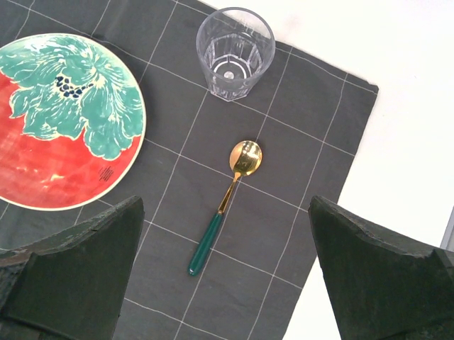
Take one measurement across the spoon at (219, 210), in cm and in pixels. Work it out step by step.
Actual span ≈ 18.5 cm
Edge pixels: (188, 272), (254, 141)
Span in pixels = √((254 − 188)² + (272 − 141)²) = 147 px
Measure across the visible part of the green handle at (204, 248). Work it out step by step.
Actual span ≈ 8.6 cm
Edge pixels: (191, 275), (221, 213)
Span in pixels = √((221 − 191)² + (275 − 213)²) = 69 px
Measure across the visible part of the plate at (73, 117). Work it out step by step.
Actual span ≈ 21.4 cm
Edge pixels: (73, 35), (73, 207)
Span in pixels = 207 − 35 = 172 px
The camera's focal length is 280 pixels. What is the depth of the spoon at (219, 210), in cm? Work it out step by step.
Distance = focal length × actual span ÷ span in pixels = 280 × 18.5 ÷ 147 = 35.2 cm
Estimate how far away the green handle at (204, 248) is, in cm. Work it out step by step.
Distance = focal length × actual span ÷ span in pixels = 280 × 8.6 ÷ 69 = 34.9 cm
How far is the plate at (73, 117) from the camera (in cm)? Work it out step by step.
Distance = focal length × actual span ÷ span in pixels = 280 × 21.4 ÷ 172 = 34.8 cm
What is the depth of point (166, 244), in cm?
35.3
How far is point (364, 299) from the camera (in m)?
0.090
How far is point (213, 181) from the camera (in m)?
0.364
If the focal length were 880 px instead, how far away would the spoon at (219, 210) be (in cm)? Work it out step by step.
Distance = focal length × actual span ÷ span in pixels = 880 × 18.5 ÷ 147 = 110.7 cm
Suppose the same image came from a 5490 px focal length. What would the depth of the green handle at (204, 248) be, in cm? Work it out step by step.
Distance = focal length × actual span ÷ span in pixels = 5490 × 8.6 ÷ 69 = 684.3 cm
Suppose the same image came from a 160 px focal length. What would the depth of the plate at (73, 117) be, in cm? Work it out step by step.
Distance = focal length × actual span ÷ span in pixels = 160 × 21.4 ÷ 172 = 19.9 cm
